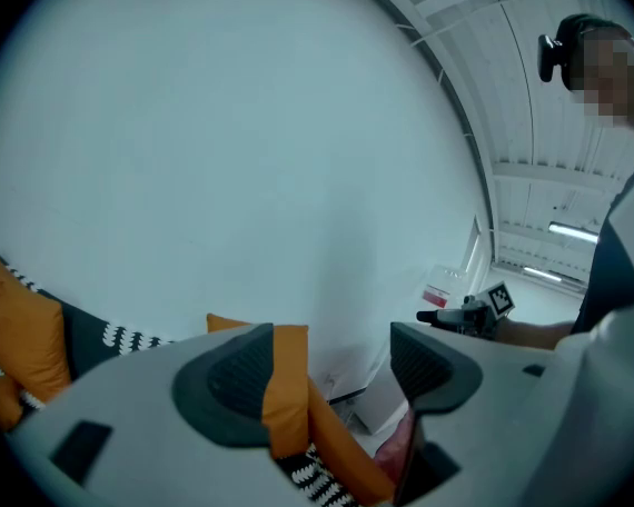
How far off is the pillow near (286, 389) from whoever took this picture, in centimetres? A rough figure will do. 48 cm.
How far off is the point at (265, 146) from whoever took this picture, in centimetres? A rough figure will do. 46 cm.
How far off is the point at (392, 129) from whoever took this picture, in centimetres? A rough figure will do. 68 cm.
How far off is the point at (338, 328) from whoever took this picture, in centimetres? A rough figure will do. 81 cm.
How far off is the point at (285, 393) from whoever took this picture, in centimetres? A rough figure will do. 47 cm.
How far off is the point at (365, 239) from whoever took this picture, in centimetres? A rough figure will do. 75 cm.
